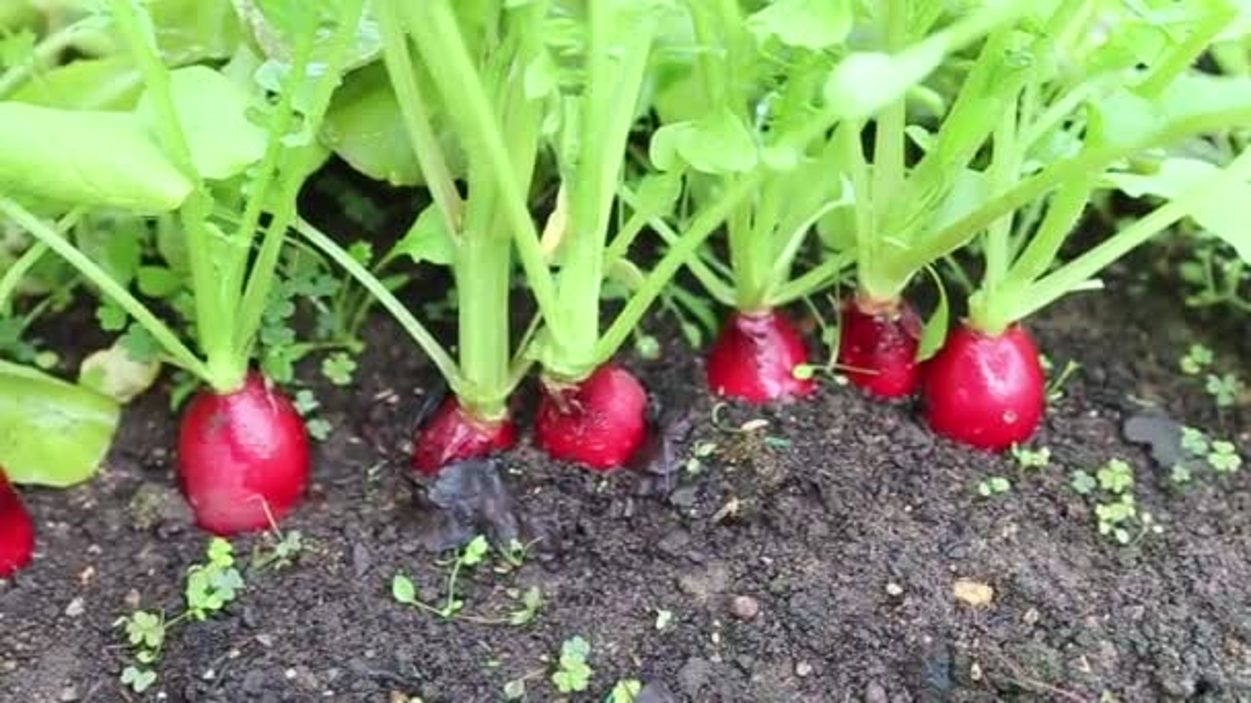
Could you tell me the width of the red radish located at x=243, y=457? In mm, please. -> The real-world width of the red radish located at x=243, y=457 is close to 28mm.
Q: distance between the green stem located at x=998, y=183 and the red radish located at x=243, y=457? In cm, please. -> A straight line from the green stem located at x=998, y=183 to the red radish located at x=243, y=457 would be 17.3cm long.
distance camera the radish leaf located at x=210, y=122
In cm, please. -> The radish leaf located at x=210, y=122 has a depth from the camera of 55.3cm.
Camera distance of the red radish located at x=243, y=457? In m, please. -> From where the picture was taken, the red radish located at x=243, y=457 is about 0.599m away.
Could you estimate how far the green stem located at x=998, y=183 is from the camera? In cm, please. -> The green stem located at x=998, y=183 lies at roughly 58.2cm from the camera.
